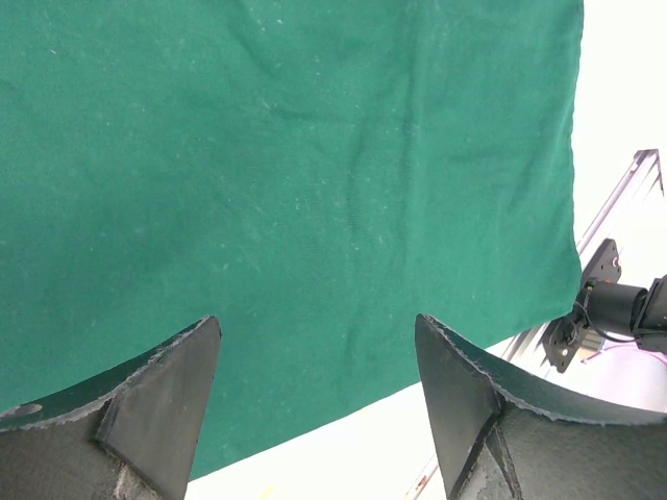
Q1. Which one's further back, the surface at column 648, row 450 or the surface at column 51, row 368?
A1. The surface at column 51, row 368 is deeper.

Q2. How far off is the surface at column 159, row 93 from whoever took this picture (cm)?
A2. It's roughly 22 cm from the lens.

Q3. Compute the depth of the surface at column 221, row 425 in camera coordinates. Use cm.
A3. About 26 cm.

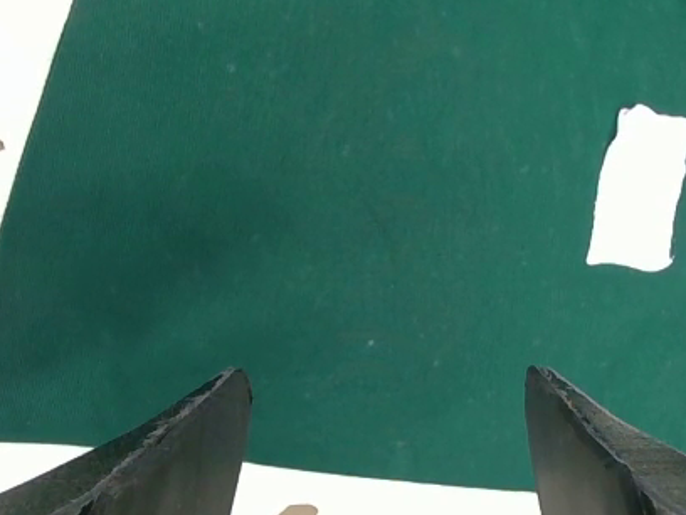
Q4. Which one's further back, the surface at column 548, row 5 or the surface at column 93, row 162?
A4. The surface at column 548, row 5 is deeper.

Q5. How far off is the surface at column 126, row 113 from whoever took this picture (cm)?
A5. It's roughly 19 cm from the lens.

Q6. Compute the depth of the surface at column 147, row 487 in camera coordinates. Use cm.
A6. About 9 cm.

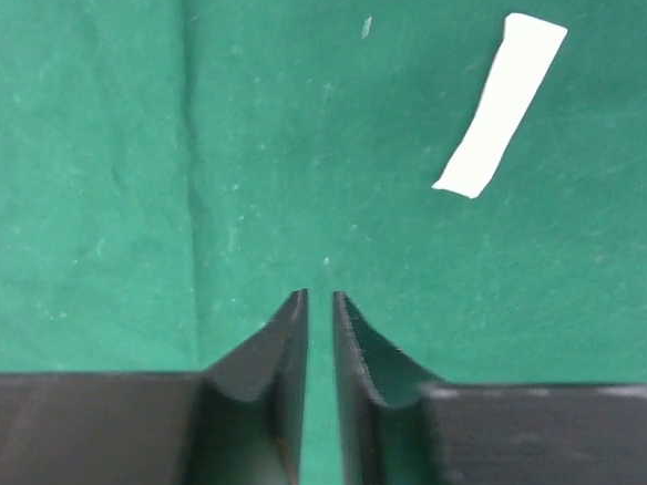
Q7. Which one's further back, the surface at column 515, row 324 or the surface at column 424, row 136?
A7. The surface at column 515, row 324 is deeper.

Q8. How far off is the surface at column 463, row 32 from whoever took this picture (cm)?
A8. It's roughly 16 cm from the lens.

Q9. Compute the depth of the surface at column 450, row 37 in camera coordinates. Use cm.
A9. About 16 cm.

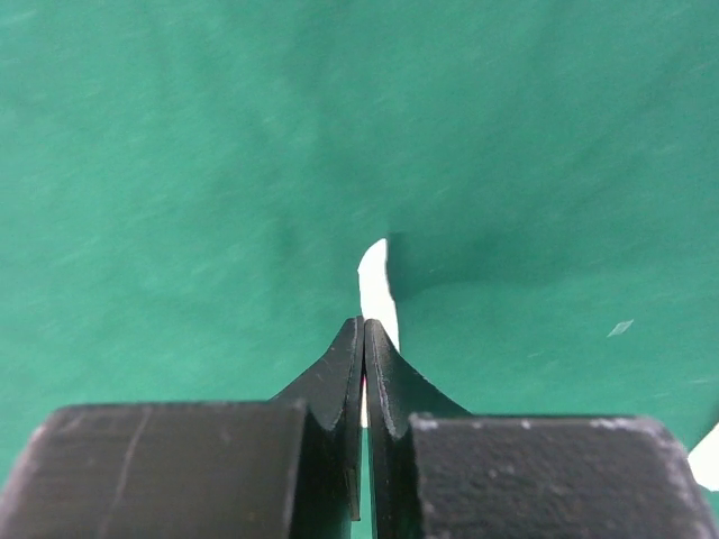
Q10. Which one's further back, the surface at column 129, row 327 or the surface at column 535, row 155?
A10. The surface at column 129, row 327 is deeper.

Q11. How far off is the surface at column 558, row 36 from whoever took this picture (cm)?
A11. It's roughly 12 cm from the lens.

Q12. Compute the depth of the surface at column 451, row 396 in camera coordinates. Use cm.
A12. About 18 cm.

